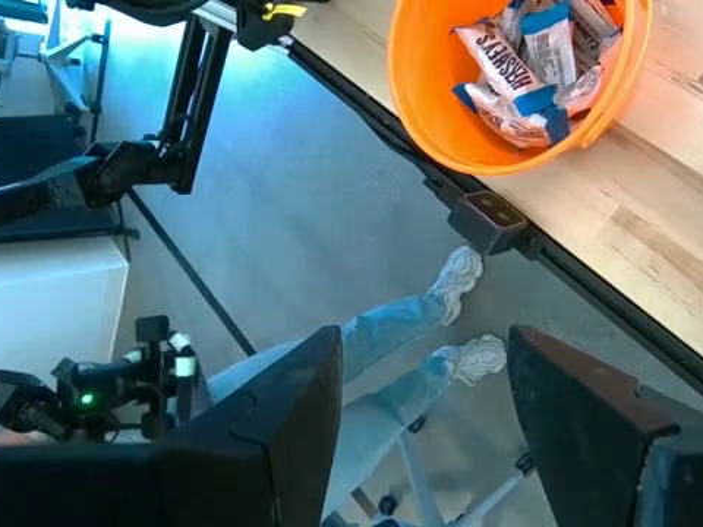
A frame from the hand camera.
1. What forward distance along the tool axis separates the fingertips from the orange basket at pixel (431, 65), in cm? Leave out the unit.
26.2
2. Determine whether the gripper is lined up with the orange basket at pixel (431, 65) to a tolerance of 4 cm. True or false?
False.
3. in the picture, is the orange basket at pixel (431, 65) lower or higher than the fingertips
Higher.
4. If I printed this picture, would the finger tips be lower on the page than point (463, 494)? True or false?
False.
